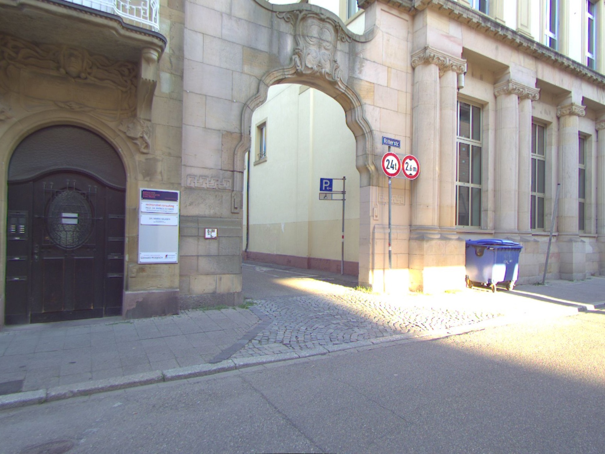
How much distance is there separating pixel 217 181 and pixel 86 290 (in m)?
2.90

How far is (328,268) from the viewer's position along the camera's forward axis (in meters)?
12.7

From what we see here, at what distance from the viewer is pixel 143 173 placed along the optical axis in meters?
6.14

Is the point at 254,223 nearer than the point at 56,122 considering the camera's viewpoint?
No

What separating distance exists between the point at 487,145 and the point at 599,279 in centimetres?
598

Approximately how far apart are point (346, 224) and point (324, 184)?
142cm

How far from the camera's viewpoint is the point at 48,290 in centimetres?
572

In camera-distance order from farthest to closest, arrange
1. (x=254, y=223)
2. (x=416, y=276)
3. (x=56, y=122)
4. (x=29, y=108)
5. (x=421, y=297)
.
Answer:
(x=254, y=223), (x=416, y=276), (x=421, y=297), (x=56, y=122), (x=29, y=108)

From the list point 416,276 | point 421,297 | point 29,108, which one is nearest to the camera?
point 29,108

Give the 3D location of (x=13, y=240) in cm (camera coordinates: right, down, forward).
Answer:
(-432, 20, 551)

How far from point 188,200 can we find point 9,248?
9.04ft

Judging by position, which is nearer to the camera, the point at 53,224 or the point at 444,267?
the point at 53,224

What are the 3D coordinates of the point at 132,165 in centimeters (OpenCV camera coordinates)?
(-281, -96, 611)

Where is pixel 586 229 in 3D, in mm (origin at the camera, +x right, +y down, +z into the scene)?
(11425, 101, 15126)

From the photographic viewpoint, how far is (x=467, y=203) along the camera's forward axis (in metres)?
11.6

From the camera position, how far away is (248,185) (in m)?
18.9

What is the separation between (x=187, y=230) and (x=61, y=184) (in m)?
2.09

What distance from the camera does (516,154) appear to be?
11853 mm

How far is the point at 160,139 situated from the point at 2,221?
2.57 metres

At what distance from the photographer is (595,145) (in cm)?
1504

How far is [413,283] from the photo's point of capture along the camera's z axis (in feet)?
30.9

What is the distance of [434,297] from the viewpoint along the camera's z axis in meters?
8.59

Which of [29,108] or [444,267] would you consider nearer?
[29,108]
